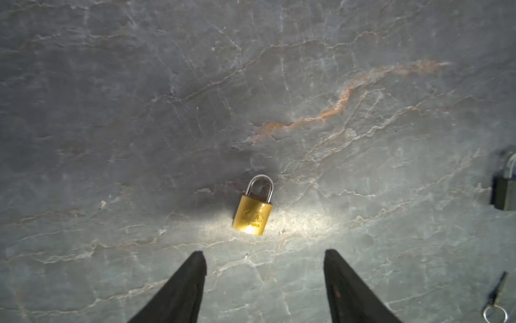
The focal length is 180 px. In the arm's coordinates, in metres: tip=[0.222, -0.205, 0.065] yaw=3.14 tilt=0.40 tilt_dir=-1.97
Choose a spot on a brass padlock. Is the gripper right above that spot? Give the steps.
Brass padlock: pixel (253, 207)
Where the gripper would land: (250, 226)
Gap right in the image ≈ 0.003 m
Gap up in the image ≈ 0.014 m
Image right, in the arm's axes = (cos(yaw), sin(yaw)) = (cos(3.14), sin(3.14)) = (-1.000, 0.002)
Image up, in the arm's axes = (-sin(yaw), cos(yaw)) = (-0.002, -1.000)
Move = gap right × image right + gap up × image up = 0.003 × (-1.000, 0.002) + 0.014 × (-0.002, -1.000) = (-0.003, -0.014) m
Target = tip + move = (0.222, -0.205) + (-0.003, -0.014) = (0.219, -0.219) m
Length of the move = √((-0.003)² + (-0.014)²) = 0.014 m
Lined up (within 0.02 m)? 0.014 < 0.02, so yes
